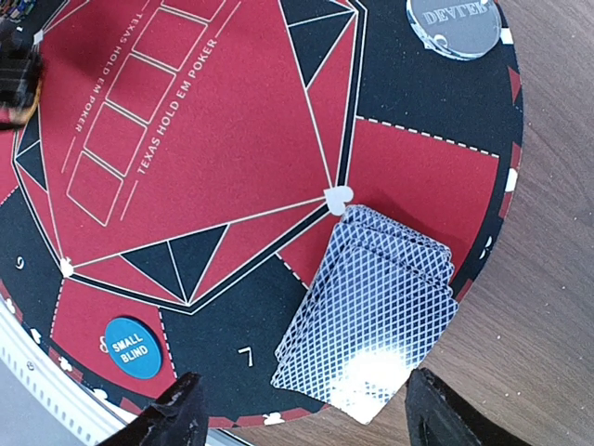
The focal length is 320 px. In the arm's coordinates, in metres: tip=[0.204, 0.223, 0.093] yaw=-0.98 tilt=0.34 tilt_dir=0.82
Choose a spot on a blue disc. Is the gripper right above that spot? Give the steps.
Blue disc: at (133, 347)
Going straight down, the gripper lands at: (314, 329)
Error right in the image ≈ -0.128 m
Error up in the image ≈ -0.040 m
Image right, in the arm's axes = (cos(yaw), sin(yaw)) = (cos(-0.98), sin(-0.98)) = (0.557, -0.830)
Image up, in the arm's axes = (-sin(yaw), cos(yaw)) = (0.830, 0.557)
Move = error right * image right + error up * image up = -0.128 * (0.557, -0.830) + (-0.040) * (0.830, 0.557) = (-0.104, 0.084) m
Goal = tip + move = (0.204, 0.223) + (-0.104, 0.084) = (0.100, 0.307) m
Distance to move = sqrt((-0.104)^2 + 0.084^2) = 0.134 m
Lined up (within 0.02 m)? 0.134 >= 0.02, so no
